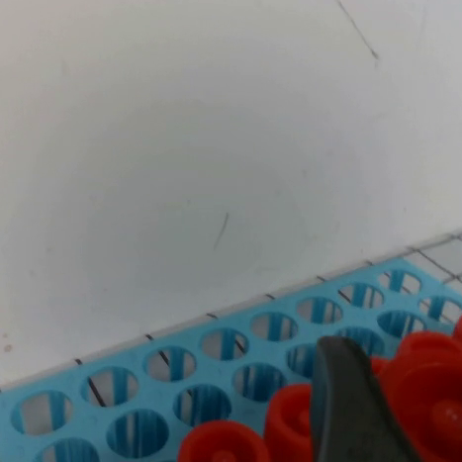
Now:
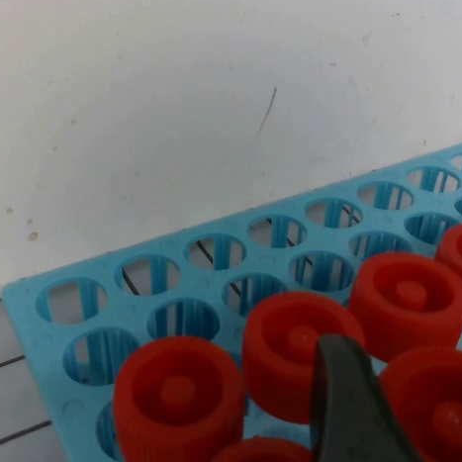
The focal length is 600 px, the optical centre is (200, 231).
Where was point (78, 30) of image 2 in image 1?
[54, 176]
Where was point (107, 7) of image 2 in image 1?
[79, 158]
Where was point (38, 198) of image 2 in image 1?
[13, 315]
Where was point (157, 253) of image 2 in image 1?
[119, 365]
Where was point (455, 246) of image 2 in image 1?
hidden
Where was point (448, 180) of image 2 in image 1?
[375, 295]
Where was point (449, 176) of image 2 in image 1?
[376, 292]
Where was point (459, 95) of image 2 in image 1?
[389, 213]
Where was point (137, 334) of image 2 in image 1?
[96, 444]
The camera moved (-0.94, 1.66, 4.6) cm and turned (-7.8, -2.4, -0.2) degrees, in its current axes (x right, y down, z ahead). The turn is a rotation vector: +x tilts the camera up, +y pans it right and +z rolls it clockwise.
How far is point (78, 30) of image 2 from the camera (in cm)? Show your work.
Same point in image 1: (54, 176)
Lens distortion: small
Corrected for the turn = (54, 176) rotated by (7.8, 2.4, 0.2) degrees = (78, 92)
Disparity in y = 92 - 30 = 62 px
Pixels from centre = 92 - 231 = -139 px
Depth = (focal length * move down - pixels from centre * move ahead) / disparity = (600 * 1.66 - (-139) * 4.6) / 62 = (996 - (-639.4)) / 62 = 1635.4 / 62 = 26.4 cm
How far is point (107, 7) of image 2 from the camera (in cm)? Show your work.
Same point in image 1: (79, 158)
Lens distortion: small
Corrected for the turn = (79, 158) rotated by (7.8, 2.4, 0.2) degrees = (103, 74)
Disparity in y = 74 - 7 = 67 px
Pixels from centre = 74 - 231 = -157 px
Depth = (focal length * move down - pixels from centre * move ahead) / disparity = (600 * 1.66 - (-157) * 4.6) / 67 = (996 - (-722.2)) / 67 = 1718.2 / 67 = 25.6 cm
